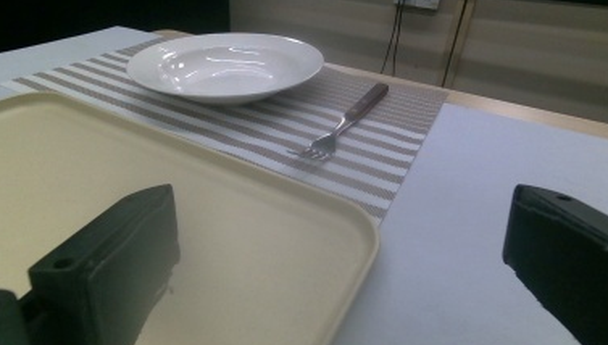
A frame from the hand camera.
the depth at the fork? Round it. Say it as you would aloud. Not visible? Then just say can't see it.
Answer:
thirty-four centimetres
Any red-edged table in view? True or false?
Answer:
false
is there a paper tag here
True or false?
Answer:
false
Where in the image can you see the beige tray? Not visible? Then just say can't see it.
Answer:
<65, 166>
